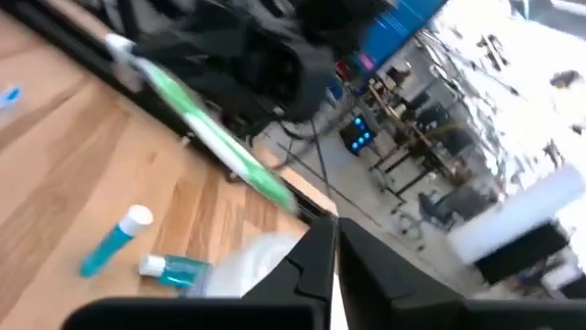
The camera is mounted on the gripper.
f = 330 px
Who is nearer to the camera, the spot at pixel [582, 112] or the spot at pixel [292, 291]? The spot at pixel [292, 291].
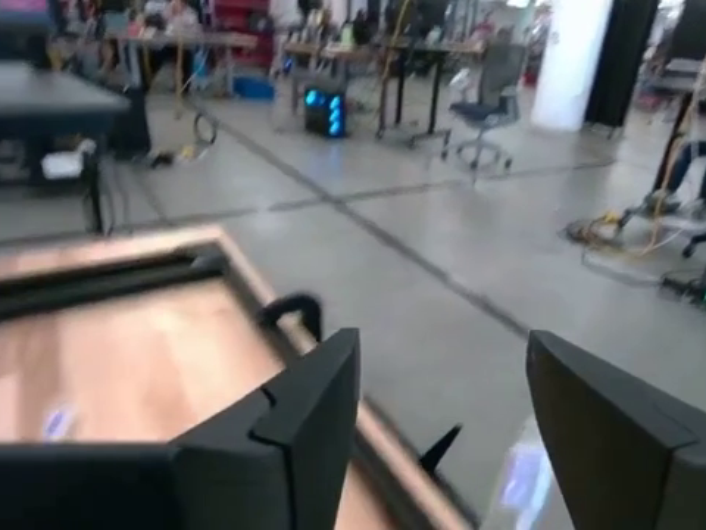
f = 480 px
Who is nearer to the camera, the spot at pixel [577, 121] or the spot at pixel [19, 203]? The spot at pixel [19, 203].
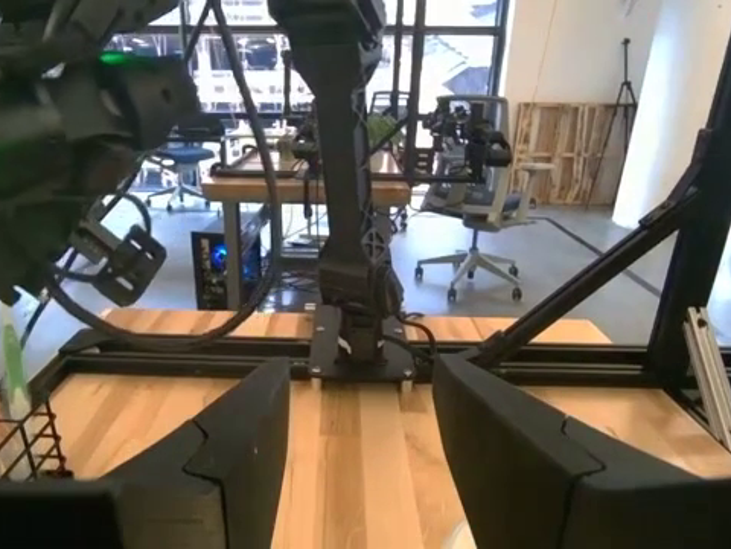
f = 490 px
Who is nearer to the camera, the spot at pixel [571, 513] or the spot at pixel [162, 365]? The spot at pixel [571, 513].
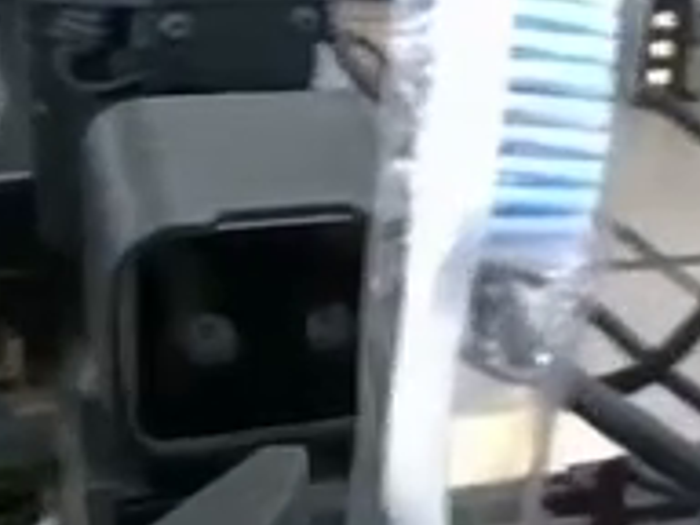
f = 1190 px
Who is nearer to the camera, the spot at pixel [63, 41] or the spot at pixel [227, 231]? The spot at pixel [227, 231].
